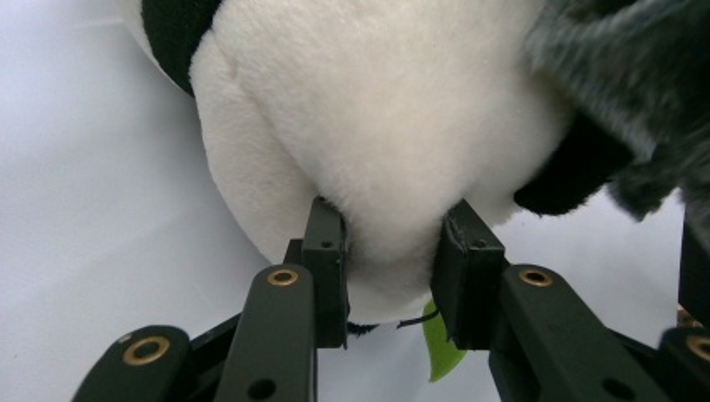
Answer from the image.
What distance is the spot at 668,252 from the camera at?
33.9 cm
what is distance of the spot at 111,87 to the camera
17.6 cm
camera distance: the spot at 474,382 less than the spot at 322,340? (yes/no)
no
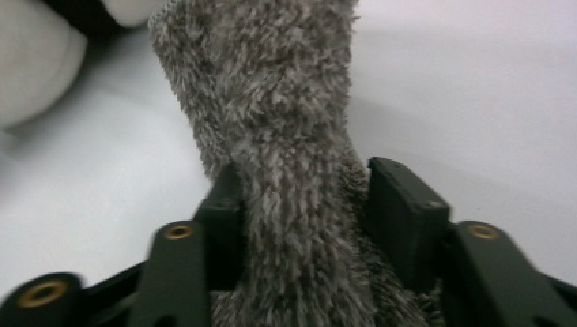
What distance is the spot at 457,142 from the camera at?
11.9 cm
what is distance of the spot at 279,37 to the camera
7.6 cm
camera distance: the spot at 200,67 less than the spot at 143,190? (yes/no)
yes
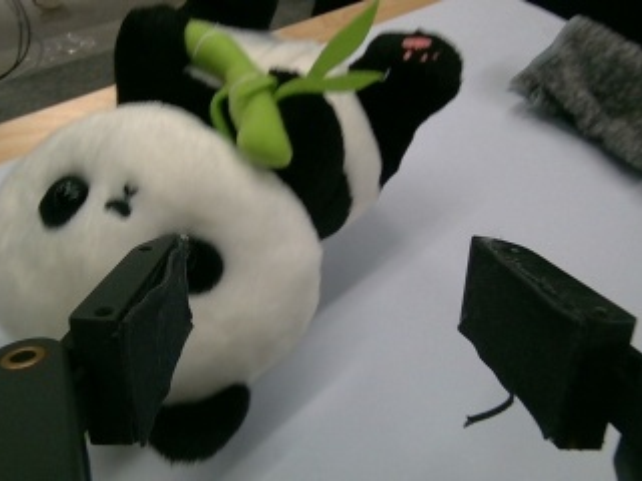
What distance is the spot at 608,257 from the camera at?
31.2 cm
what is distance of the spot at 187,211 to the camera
14.7 cm
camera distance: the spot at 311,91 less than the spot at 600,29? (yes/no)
yes
